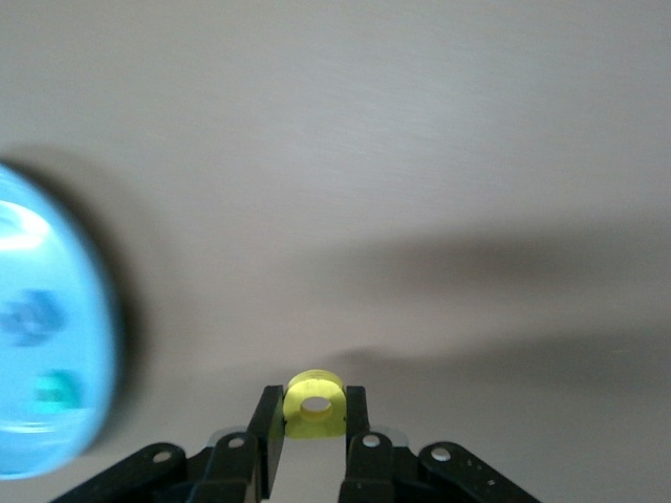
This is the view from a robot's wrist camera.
Query: The surface at (282, 176) is it farther from camera than the surface at (407, 463)? Return a boolean.
Result: True
Query: What's farther from the viewpoint: the surface at (55, 292) or the surface at (558, 242)? Use a full sentence.
Result: Of the surface at (55, 292) and the surface at (558, 242), the more distant from the viewpoint is the surface at (55, 292).
Query: From the camera, how far is the surface at (563, 125)? Use a full sentence.
Result: The camera is separated from the surface at (563, 125) by 168 mm.
Query: what is distance of the surface at (464, 239) to the camera
Use a full sentence.
Result: The surface at (464, 239) appears at a camera distance of 184 mm.
